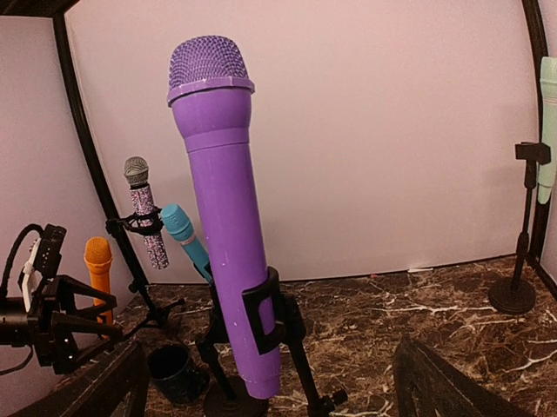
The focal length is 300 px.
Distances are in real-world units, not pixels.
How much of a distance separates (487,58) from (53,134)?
1094 millimetres

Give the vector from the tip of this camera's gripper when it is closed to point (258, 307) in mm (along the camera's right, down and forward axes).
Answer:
(-7, 4, 69)

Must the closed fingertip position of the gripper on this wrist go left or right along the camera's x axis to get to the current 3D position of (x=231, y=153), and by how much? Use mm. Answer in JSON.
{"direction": "left", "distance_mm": 20}

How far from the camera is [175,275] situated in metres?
0.889

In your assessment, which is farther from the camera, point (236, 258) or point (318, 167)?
point (318, 167)

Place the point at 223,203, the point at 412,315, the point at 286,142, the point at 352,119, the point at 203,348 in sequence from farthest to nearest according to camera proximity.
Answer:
the point at 286,142 → the point at 352,119 → the point at 412,315 → the point at 203,348 → the point at 223,203

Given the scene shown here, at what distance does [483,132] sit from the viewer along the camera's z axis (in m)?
0.522

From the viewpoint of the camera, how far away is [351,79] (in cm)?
56.1

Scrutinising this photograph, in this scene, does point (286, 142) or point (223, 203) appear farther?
point (286, 142)

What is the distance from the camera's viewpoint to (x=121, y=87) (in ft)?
2.260

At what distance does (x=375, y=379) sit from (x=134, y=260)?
796 millimetres

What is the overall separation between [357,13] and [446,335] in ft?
2.130

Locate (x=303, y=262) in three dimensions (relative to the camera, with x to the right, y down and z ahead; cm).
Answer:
(8.5, 13.8, 75.5)

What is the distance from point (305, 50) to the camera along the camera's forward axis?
559 millimetres

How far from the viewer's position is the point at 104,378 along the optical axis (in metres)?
0.066

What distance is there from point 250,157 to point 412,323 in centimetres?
51.6

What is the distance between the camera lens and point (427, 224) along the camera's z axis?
0.635 m

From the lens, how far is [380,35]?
50.7 centimetres

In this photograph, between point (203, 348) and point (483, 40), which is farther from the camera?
point (483, 40)

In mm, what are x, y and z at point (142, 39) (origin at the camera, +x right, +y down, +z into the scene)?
(-324, -429, 623)

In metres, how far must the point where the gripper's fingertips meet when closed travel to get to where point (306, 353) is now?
0.480

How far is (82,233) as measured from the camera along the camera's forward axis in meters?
0.744

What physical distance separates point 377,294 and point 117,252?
0.779m

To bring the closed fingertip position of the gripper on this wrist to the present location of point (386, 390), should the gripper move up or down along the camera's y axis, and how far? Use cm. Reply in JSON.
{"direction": "down", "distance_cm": 23.6}

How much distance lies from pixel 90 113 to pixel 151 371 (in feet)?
2.368

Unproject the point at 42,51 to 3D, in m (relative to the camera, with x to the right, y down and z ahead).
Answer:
(-0.663, -0.458, 0.605)

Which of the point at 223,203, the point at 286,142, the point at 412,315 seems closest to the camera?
the point at 223,203
